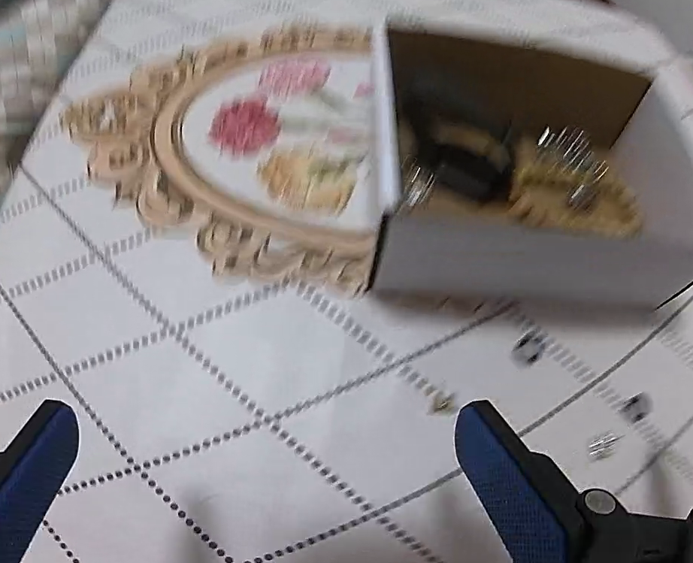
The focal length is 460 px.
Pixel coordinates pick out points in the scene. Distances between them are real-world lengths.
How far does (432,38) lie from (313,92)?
92 millimetres

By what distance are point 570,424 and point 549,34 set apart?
309mm

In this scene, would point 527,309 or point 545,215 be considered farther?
point 545,215

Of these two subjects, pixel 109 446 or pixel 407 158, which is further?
pixel 407 158

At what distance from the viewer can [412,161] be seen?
0.251m

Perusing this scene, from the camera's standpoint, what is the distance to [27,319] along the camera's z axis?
200 mm

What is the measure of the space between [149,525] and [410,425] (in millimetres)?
123

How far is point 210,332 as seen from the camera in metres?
0.206

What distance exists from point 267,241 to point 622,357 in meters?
0.199

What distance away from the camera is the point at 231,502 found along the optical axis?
17.6 cm

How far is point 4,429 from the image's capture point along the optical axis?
6.88 inches

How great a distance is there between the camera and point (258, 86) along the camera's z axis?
276 millimetres

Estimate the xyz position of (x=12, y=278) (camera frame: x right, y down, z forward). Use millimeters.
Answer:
(-185, -1, 208)

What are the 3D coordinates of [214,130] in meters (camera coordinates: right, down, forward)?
(-0.077, -0.091, 0.258)

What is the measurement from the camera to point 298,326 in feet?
0.691

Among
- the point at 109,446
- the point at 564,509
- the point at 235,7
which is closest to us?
the point at 564,509

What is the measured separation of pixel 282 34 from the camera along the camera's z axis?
301 millimetres
